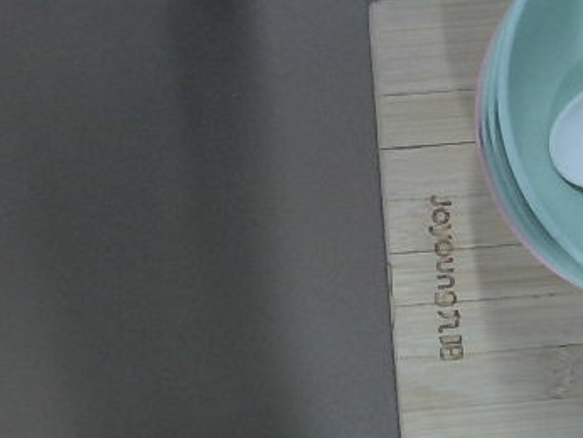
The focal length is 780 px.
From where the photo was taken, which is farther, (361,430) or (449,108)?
(361,430)

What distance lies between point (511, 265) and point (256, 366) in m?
0.120

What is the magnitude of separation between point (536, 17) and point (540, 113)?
3.8cm

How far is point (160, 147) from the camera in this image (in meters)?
0.351

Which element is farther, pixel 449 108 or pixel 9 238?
pixel 9 238

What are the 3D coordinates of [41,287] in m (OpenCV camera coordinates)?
(-0.109, 0.030, 0.358)

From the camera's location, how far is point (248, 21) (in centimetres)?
34.5

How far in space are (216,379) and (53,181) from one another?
11.3 centimetres

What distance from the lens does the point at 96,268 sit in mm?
355

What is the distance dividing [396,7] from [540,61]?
0.091 meters

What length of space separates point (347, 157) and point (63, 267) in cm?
13.4

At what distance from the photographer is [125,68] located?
35.1cm

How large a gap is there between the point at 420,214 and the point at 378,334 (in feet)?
0.191

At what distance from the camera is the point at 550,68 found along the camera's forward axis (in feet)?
0.838

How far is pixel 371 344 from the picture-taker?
0.345m

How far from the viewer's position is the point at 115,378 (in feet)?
1.170

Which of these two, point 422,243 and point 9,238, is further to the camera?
point 9,238

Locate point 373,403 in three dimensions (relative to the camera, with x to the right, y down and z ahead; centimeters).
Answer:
(3.6, 8.2, 34.6)

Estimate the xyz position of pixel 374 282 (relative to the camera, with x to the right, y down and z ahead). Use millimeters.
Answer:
(37, 28, 344)

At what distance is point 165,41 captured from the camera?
1.143 feet

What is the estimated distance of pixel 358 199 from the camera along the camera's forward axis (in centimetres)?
34.3
